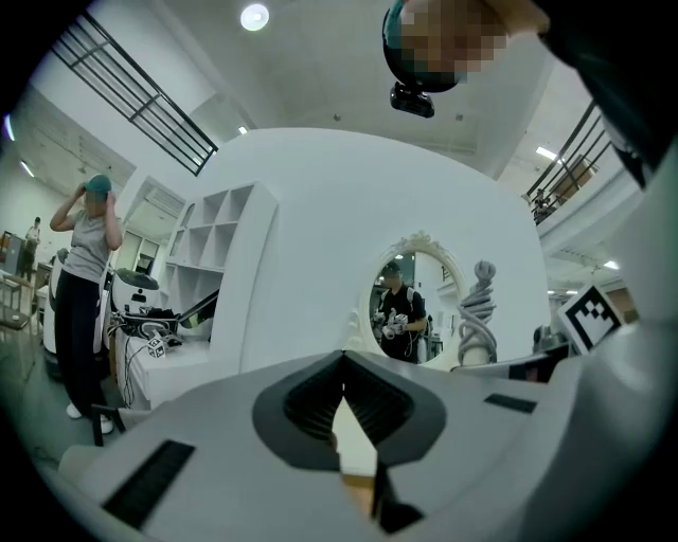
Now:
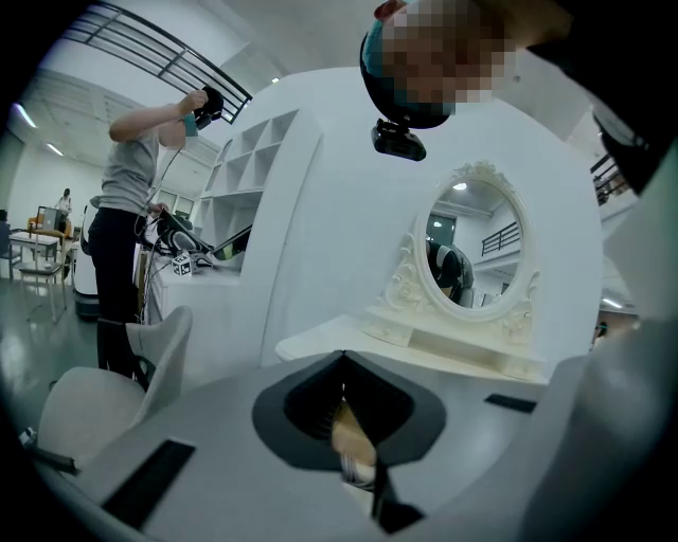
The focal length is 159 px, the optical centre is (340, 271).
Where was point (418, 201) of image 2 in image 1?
[362, 278]
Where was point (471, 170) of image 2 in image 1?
[407, 244]
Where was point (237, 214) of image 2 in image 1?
[202, 279]
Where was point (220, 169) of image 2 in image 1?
[184, 235]
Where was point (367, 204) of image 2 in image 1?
[318, 281]
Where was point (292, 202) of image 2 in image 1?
[252, 277]
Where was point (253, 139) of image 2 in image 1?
[214, 205]
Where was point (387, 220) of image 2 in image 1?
[336, 296]
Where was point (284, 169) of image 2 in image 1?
[242, 249]
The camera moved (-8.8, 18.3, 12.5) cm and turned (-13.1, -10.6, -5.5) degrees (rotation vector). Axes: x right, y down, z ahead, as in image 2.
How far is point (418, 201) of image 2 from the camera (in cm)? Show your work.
Same point in image 1: (362, 278)
Lens distortion: too large to triangulate
Depth by eye ≈ 65.2 cm
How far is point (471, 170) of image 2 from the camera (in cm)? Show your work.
Same point in image 1: (407, 244)
Lens distortion: too large to triangulate
Depth by eye ≈ 51.2 cm
